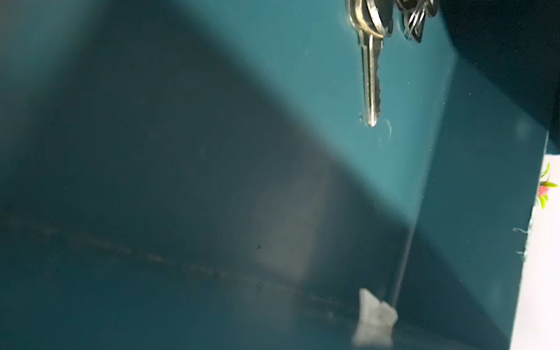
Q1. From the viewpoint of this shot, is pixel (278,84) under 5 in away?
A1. Yes.

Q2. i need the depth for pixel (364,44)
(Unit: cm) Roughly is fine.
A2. 12

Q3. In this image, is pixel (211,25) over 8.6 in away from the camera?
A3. No.

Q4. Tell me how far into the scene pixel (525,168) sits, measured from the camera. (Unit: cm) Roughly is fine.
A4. 15

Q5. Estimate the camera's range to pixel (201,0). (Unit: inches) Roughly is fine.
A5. 3

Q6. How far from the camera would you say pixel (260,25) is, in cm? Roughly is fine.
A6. 10

